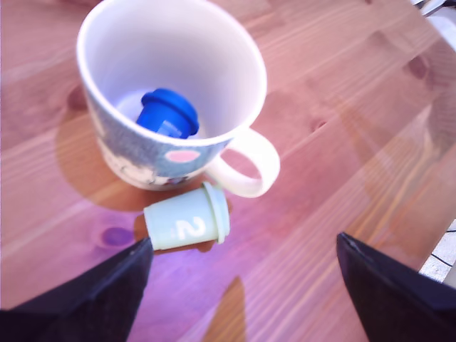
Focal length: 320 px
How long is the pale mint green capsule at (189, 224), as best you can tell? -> 0.044 m.
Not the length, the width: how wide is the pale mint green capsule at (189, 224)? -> 0.028 m.
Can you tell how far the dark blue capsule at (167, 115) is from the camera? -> 0.175 m.
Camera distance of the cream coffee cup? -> 0.186 m.
